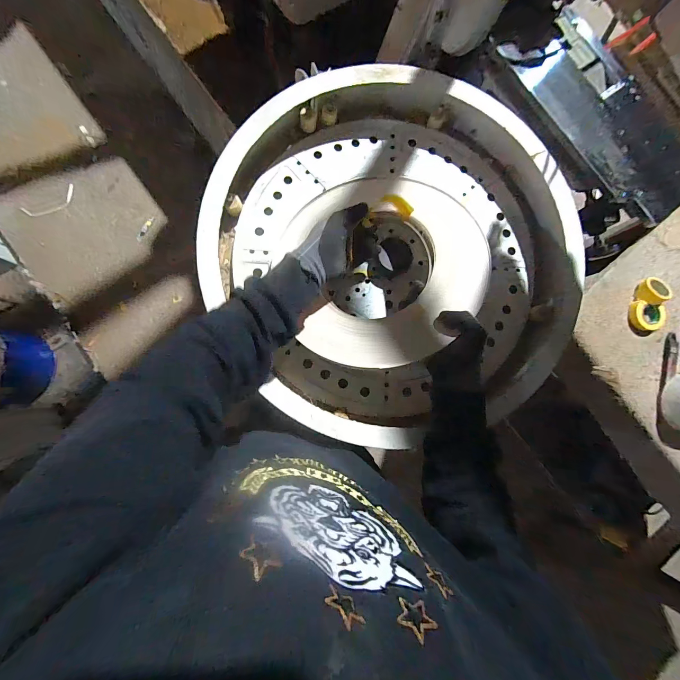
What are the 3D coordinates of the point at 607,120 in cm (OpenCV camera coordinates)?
(56.4, -46.3, 66.5)

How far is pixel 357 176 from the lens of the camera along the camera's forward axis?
24.09 inches

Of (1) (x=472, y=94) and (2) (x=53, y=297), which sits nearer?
(1) (x=472, y=94)

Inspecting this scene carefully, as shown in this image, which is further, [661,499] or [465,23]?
[661,499]

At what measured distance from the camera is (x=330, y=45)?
85.4cm

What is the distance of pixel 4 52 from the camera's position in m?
1.48

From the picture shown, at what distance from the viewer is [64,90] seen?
1.49 metres

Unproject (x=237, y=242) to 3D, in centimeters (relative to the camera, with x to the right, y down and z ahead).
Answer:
(-18.8, -18.0, 57.9)

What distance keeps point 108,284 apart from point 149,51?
94.1cm

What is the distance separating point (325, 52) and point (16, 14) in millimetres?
1724

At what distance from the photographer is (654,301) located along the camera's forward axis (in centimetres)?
64.6

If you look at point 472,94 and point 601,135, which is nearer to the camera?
point 472,94

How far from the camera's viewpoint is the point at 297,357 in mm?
572

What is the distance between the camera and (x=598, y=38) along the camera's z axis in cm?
68.8

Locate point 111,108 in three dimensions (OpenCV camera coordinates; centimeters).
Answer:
(-107.1, -108.3, 147.6)

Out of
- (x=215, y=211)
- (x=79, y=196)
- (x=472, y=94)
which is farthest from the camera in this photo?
(x=79, y=196)

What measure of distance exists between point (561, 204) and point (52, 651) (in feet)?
2.47

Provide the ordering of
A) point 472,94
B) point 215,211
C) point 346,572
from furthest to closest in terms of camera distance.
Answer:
point 472,94, point 215,211, point 346,572

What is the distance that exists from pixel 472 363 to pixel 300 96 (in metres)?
0.53

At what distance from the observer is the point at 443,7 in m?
0.62

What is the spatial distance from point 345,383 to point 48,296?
1.43 metres

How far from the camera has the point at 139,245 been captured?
1.46 metres

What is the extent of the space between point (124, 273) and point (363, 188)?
133.4 cm
